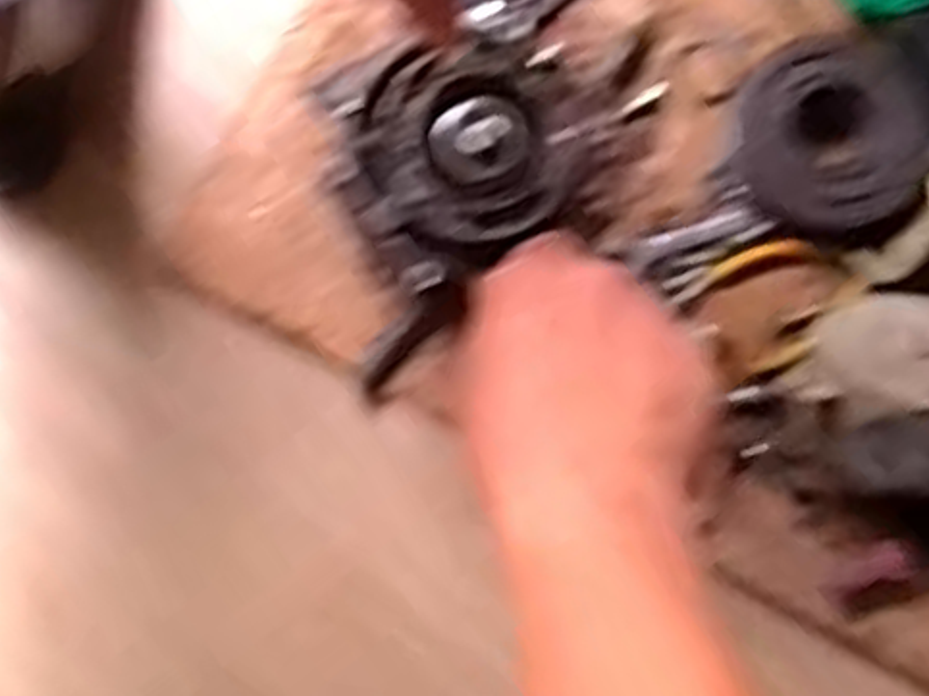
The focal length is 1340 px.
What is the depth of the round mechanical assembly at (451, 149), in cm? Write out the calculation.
Edge pixels: (336, 199), (556, 90)
Actual size ≈ 11.1 cm
Size in pixels = √((556 - 336)² + (199 - 90)²) = 246 px
Distance = focal length · actual size / size in pixels = 1340 · 11.1 / 246 = 60.5 cm
